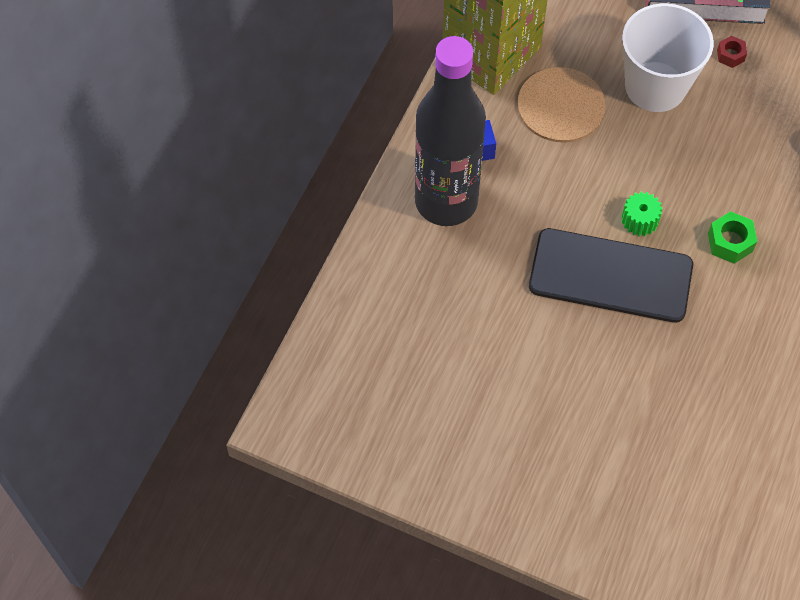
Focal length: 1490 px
**How far away from the viewer does the nut at (735, 46) sit? I need it in metres. Answer in JSON.**
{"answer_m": 1.47}

**depth of the coaster at (561, 104)
I need it in metres. Answer in JSON.**
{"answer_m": 1.44}

**If I drew a straight line from the cup at (664, 51) to the bottle at (449, 139), how long would it be? I need it in metres. Answer in JSON.**
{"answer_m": 0.31}

**Tell me the distance between the camera and the bottle at (449, 139). I need it in metres. Answer in JSON.**
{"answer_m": 1.26}

**Work out how far the cup at (664, 51) is from the camera's viewpoint. I need it in metres. Answer in JSON.**
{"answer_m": 1.45}

**How far from the spot at (677, 166) is the coaster at (561, 104)? I need it in metres. Answer in JSON.**
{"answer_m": 0.13}

**Of the spot at (537, 189) and the spot at (390, 123), which one is farther from the camera? Answer in JSON.**
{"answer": "spot at (390, 123)"}

**What is the distance between the camera and the spot at (3, 185)? I need it in metres. Answer in JSON.**
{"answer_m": 1.46}

